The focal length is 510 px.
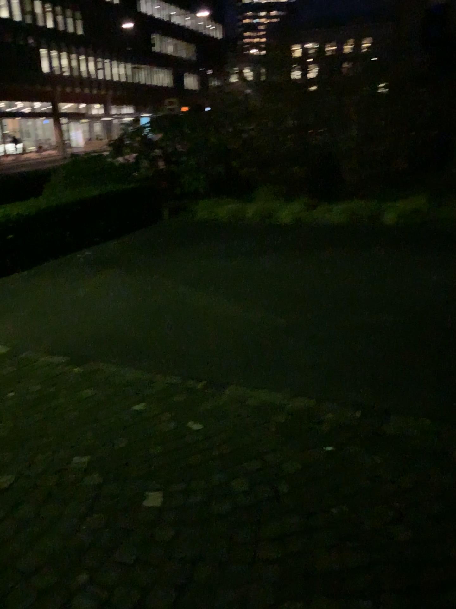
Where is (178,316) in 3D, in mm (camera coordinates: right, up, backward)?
(-425, -161, -4395)

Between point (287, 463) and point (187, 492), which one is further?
point (287, 463)

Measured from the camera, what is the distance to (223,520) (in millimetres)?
2018

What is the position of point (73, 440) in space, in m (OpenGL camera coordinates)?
(-0.79, -0.73, -2.62)

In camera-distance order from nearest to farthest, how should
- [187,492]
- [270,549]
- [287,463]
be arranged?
[270,549] → [187,492] → [287,463]

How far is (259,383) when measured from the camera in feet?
10.3

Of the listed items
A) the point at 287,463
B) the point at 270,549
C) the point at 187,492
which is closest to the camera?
the point at 270,549

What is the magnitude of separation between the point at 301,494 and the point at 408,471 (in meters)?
0.51

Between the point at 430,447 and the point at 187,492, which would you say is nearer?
the point at 187,492

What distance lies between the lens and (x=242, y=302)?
15.4 ft

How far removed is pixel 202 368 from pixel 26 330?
69.1 inches

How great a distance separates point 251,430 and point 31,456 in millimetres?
1109

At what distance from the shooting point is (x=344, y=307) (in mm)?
4387

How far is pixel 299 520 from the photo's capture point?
6.55 feet

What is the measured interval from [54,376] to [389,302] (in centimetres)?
284

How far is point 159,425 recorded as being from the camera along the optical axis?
2719 mm

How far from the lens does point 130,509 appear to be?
2109mm

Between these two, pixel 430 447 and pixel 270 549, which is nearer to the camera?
pixel 270 549

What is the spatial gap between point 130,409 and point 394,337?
6.49 feet

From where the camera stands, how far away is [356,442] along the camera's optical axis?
2482 mm

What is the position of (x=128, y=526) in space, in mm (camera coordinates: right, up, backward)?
(-394, -908, -2020)

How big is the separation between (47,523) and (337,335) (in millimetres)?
2413

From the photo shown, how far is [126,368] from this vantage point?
343cm
